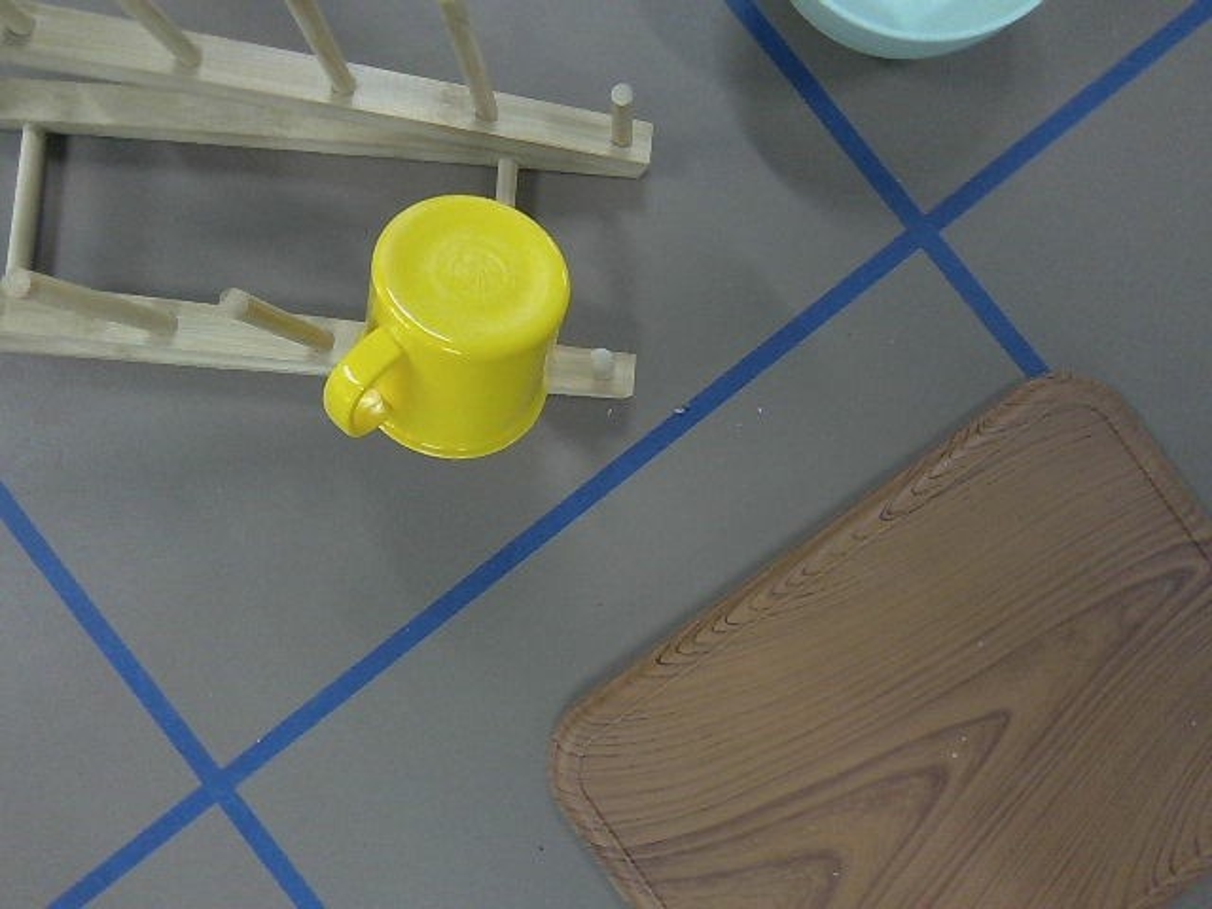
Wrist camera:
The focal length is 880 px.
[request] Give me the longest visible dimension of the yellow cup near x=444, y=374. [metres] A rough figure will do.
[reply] 0.09 metres
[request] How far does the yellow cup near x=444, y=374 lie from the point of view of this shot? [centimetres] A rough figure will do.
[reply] 29 centimetres
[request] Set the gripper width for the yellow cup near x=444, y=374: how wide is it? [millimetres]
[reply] 61 millimetres
